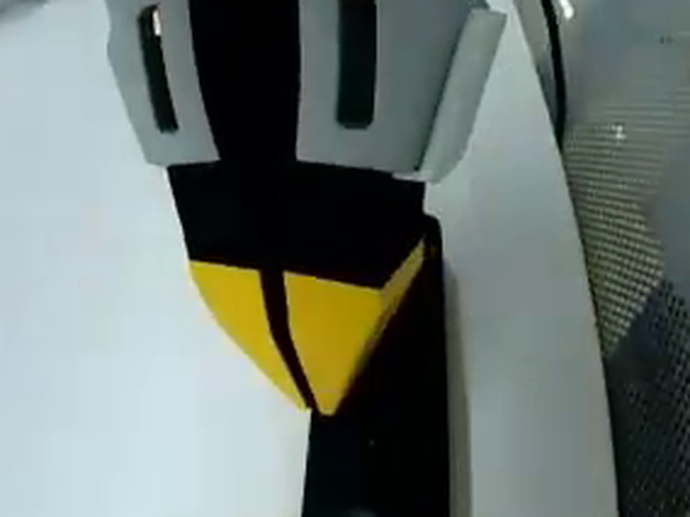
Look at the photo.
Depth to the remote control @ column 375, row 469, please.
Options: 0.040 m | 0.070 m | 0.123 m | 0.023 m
0.123 m
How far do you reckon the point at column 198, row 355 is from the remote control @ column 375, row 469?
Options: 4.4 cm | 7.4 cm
7.4 cm
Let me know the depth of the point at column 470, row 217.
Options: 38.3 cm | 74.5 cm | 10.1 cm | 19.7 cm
19.7 cm
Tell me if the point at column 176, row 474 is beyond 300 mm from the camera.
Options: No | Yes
No
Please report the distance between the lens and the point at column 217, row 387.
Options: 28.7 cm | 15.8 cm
15.8 cm
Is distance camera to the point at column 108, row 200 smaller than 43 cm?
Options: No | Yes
Yes
